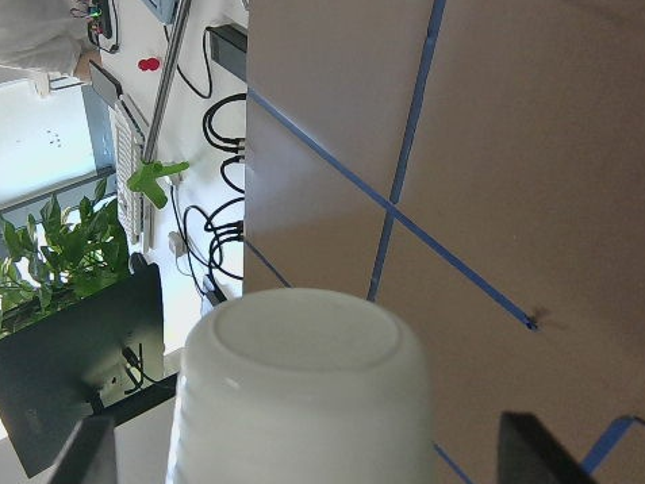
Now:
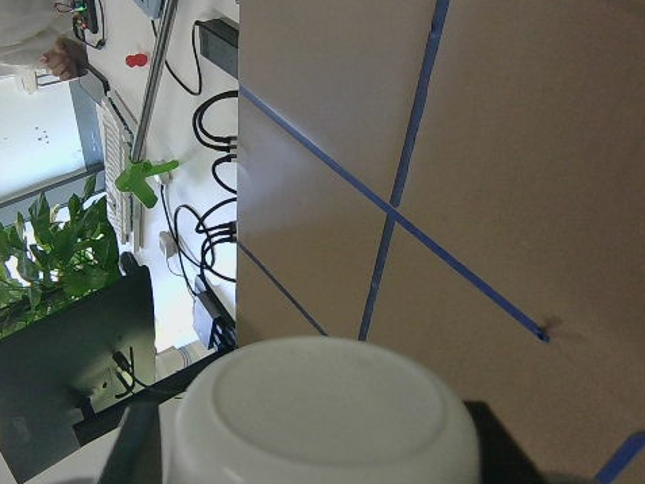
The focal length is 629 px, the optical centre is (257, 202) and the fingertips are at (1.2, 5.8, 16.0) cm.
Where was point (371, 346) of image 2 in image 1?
[347, 297]
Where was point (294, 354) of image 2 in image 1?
[282, 301]
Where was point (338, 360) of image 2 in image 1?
[318, 305]
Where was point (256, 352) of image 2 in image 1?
[251, 298]
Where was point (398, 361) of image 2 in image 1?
[367, 306]
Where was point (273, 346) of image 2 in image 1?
[265, 295]
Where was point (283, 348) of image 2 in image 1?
[273, 296]
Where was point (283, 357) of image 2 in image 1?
[273, 302]
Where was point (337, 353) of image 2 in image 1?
[318, 301]
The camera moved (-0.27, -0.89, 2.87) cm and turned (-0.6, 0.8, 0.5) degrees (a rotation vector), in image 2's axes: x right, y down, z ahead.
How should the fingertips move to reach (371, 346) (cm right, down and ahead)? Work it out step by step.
Match in image 1: (347, 297)
Lens distortion: small
With the camera's turn undone = (347, 297) rotated by (0.6, -0.8, -0.5) degrees = (339, 289)
Shift in y = 289 - 346 = -57 px
Pixels from centre = 289 - 202 = 87 px
Depth = (focal length * move down - pixels from centre * move ahead) / shift = (629 * (-0.89) - 87 * 2.87) / (-57) = (-559.81 - 249.69) / (-57) = -809.5 / (-57) = 14.2 cm
Right of the camera = (x - centre x) * depth / focal length = (371 - 257) * 14.2 / 629 = 2.6 cm
Down from the camera = (y - centre y) * depth / focal length = (346 - 202) * 14.2 / 629 = 3.3 cm
Offset = (right, down, depth) - fingertips = (2.6, 3.3, 14.2) - (1.2, 5.8, 16.0) = (1.4, -2.5, -1.8) cm
Is that point where the fingertips would close? no
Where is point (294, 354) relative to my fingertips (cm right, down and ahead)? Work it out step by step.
Match in image 1: (282, 301)
Lens distortion: small
With the camera's turn undone = (282, 301) rotated by (0.6, -0.8, -0.5) degrees = (274, 294)
Shift in y = 294 - 354 = -60 px
Pixels from centre = 294 - 202 = 92 px
Depth = (focal length * move down - pixels from centre * move ahead) / shift = (629 * (-0.89) - 92 * 2.87) / (-60) = (-559.81 - 264.04) / (-60) = -823.85 / (-60) = 13.7 cm
Right of the camera = (x - centre x) * depth / focal length = (294 - 257) * 13.7 / 629 = 0.8 cm
Down from the camera = (y - centre y) * depth / focal length = (354 - 202) * 13.7 / 629 = 3.3 cm
Offset = (right, down, depth) - fingertips = (0.8, 3.3, 13.7) - (1.2, 5.8, 16.0) = (-0.4, -2.5, -2.3) cm
Is that point where the fingertips would close? no
